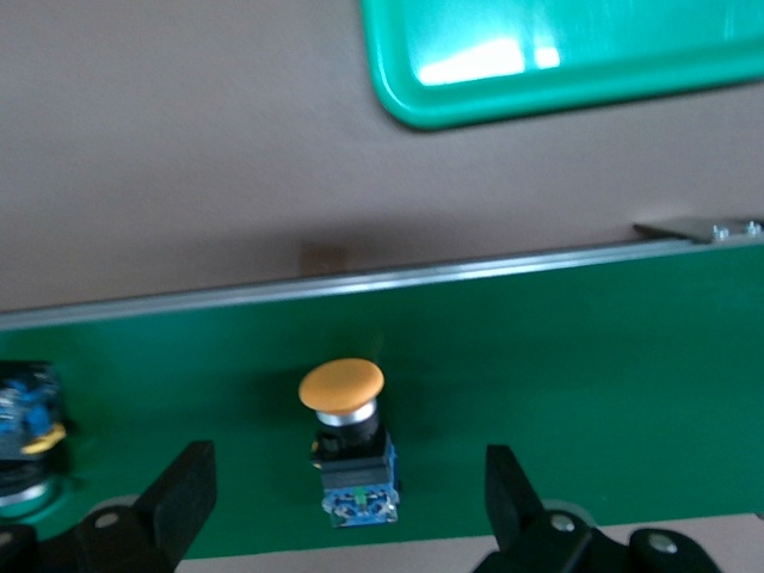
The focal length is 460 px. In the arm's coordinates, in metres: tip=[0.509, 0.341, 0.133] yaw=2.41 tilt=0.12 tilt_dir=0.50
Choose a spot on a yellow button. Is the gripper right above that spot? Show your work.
Yellow button: pixel (346, 443)
Going straight down, the gripper lands at: (363, 403)
Offset right in the picture ~ -0.008 m
Offset up in the picture ~ -0.019 m
Picture right, in the arm's axes = (cos(yaw), sin(yaw)) = (cos(2.41), sin(2.41)) = (-0.744, 0.668)
Picture up, in the arm's axes = (-sin(yaw), cos(yaw)) = (-0.668, -0.744)
Move = offset right * picture right + offset up * picture up = -0.008 * (-0.744, 0.668) + (-0.019) * (-0.668, -0.744) = (0.019, 0.009) m
Target = tip + move = (0.509, 0.341) + (0.019, 0.009) = (0.528, 0.350) m
Distance to move = sqrt(0.019**2 + 0.009**2) = 0.021 m
Lined up (within 0.02 m)? 0.021 >= 0.02, so no
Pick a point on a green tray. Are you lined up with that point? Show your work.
Green tray: pixel (561, 72)
Going straight down, the gripper lands at: (363, 403)
Offset right in the picture ~ 0.105 m
Offset up in the picture ~ 0.153 m
Picture right, in the arm's axes = (cos(yaw), sin(yaw)) = (cos(2.41), sin(2.41)) = (-0.744, 0.668)
Picture up, in the arm's axes = (-sin(yaw), cos(yaw)) = (-0.668, -0.744)
Move = offset right * picture right + offset up * picture up = 0.105 * (-0.744, 0.668) + 0.153 * (-0.668, -0.744) = (-0.180, -0.044) m
Target = tip + move = (0.509, 0.341) + (-0.180, -0.044) = (0.329, 0.297) m
Distance to move = sqrt((-0.180)**2 + (-0.044)**2) = 0.185 m
Lined up (within 0.02 m)? 0.185 >= 0.02, so no
